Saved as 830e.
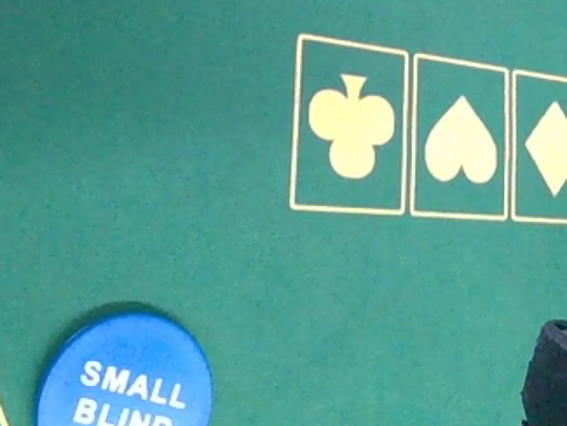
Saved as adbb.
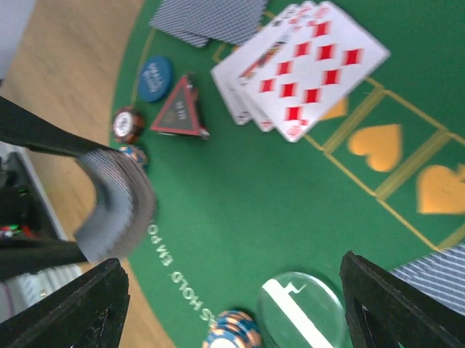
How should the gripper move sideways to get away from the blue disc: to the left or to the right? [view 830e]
Right.

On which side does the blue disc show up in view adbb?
Left.

